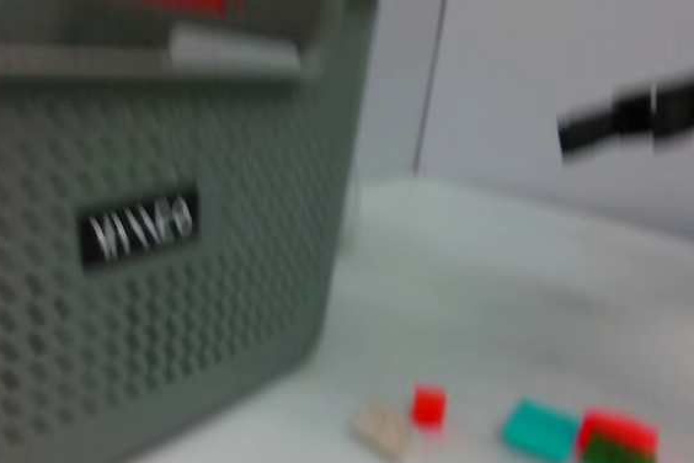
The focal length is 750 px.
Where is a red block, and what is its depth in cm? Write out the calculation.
Position in the image: (430, 397)
Opposite edges: (426, 426), (432, 386)
Span in the image = √((432 - 426)² + (426 - 386)²) = 40 px
True span ≈ 2.1 cm
Distance = focal length · true span / span in the image = 750 · 2.1 / 40 = 39.4 cm
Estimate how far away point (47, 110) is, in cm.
23.3
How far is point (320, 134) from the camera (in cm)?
35.7
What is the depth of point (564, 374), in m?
0.46
